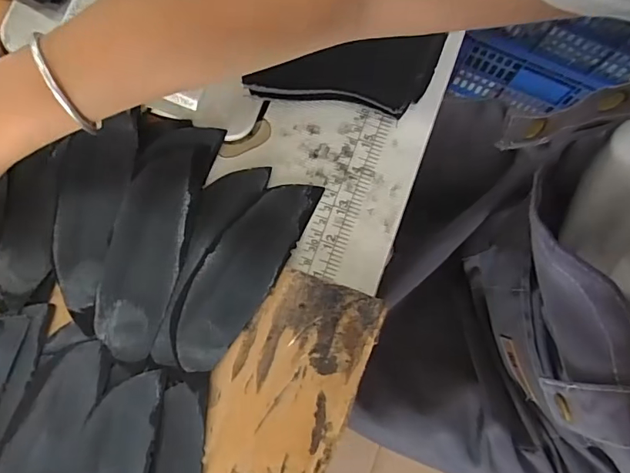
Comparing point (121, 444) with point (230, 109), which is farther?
point (230, 109)

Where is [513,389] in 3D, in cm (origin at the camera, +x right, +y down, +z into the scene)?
(18.3, 14.1, 43.9)

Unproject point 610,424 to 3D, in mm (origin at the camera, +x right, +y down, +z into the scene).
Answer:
(143, 91, 230)

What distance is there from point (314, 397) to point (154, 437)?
0.100m

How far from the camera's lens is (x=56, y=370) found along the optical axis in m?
0.295

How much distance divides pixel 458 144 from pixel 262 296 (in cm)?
32.3

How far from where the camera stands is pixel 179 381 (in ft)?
0.971

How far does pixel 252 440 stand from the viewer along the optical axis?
0.963 ft

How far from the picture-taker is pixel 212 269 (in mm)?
308

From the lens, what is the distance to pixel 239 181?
32.6 centimetres

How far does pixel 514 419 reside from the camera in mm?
432

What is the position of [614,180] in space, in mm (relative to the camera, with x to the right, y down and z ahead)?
(171, -32, 272)

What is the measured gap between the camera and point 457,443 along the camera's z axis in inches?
17.38

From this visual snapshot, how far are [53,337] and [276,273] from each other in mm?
145

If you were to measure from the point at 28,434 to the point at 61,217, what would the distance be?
13.3 centimetres

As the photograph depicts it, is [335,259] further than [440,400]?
No

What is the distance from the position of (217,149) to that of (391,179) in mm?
122

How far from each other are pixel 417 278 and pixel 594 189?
0.196 metres

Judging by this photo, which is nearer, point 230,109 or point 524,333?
point 230,109

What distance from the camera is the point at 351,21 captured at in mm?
244

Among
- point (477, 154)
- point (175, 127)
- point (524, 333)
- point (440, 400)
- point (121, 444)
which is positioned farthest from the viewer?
point (477, 154)

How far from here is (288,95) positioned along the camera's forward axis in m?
0.321

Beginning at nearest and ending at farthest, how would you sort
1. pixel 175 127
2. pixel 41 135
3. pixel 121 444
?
pixel 41 135, pixel 121 444, pixel 175 127
